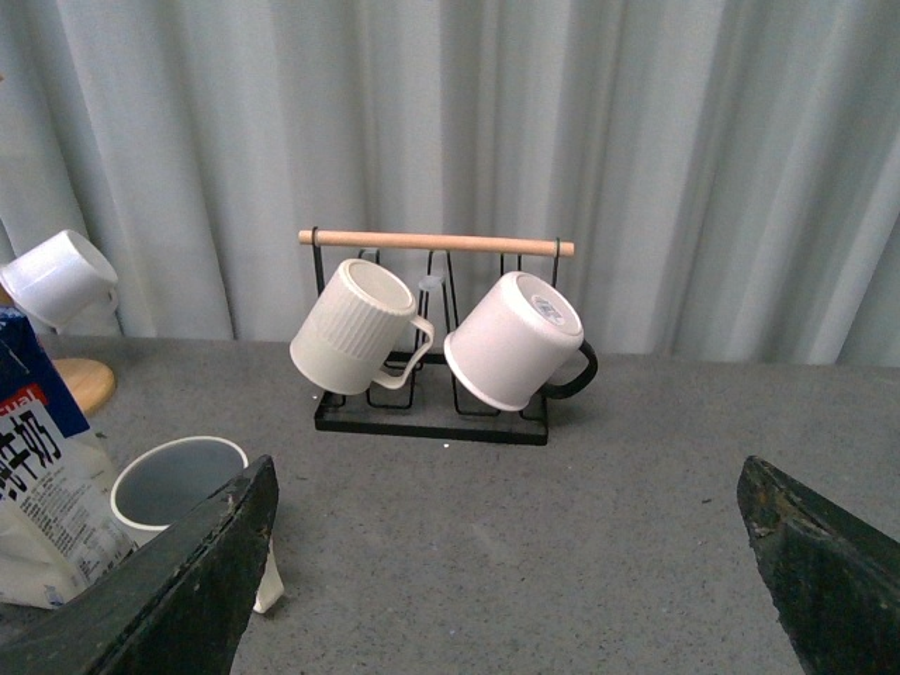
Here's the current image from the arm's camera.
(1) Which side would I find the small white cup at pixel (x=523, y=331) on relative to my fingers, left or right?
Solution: That's right.
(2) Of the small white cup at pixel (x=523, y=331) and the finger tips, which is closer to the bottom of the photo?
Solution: The finger tips are nearer the bottom of the photo than the small white cup at pixel (x=523, y=331).
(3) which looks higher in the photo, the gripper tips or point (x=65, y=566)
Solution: In the photo, the gripper tips appear higher than point (x=65, y=566).
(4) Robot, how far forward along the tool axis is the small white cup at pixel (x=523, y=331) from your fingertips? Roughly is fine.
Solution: The small white cup at pixel (x=523, y=331) is 12 in ahead.
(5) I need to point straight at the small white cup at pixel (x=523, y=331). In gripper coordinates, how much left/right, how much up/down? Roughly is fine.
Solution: The alignment correction needed for the small white cup at pixel (x=523, y=331) in the gripper's own frame is 2 in to the right and 6 in down.
